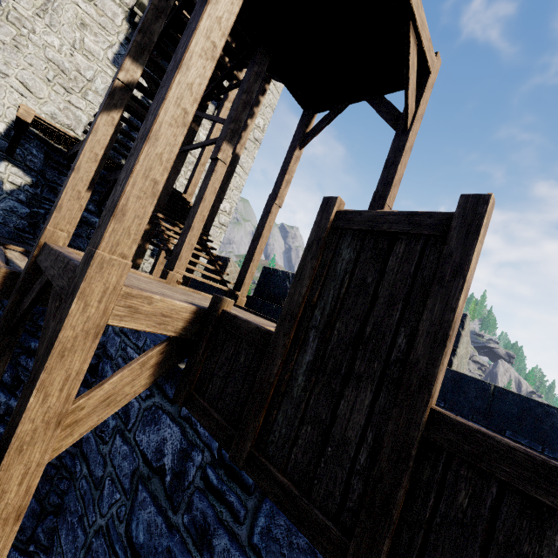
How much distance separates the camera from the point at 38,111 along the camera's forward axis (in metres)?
8.73

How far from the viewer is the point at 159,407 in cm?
304

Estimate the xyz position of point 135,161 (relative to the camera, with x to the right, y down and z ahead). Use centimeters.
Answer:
(-112, -91, 217)

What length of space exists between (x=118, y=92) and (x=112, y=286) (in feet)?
13.0

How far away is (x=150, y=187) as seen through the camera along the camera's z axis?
88.4 inches

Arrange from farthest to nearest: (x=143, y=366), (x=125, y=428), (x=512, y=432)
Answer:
(x=512, y=432) → (x=125, y=428) → (x=143, y=366)

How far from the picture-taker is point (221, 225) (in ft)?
47.3

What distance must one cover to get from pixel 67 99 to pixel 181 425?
11701 mm

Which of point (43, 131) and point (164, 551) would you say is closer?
point (164, 551)

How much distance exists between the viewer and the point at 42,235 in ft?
13.4

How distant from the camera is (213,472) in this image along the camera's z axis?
2.30 metres

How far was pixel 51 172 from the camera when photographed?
9.31m

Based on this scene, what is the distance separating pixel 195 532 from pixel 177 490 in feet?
1.26

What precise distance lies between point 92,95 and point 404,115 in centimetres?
1057

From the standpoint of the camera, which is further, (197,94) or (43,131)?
(43,131)

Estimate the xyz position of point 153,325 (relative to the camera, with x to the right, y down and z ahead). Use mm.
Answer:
(-1104, 412, 2463)

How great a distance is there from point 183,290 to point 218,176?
2.53 m

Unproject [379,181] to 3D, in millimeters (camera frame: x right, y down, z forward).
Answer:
(1929, -1862, 5344)

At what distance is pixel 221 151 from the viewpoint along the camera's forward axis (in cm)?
583

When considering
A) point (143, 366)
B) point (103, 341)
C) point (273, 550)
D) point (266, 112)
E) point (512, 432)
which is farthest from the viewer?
point (266, 112)

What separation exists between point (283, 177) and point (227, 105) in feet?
18.9

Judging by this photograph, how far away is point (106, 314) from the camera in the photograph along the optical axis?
7.18ft

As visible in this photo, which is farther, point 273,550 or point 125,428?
point 125,428
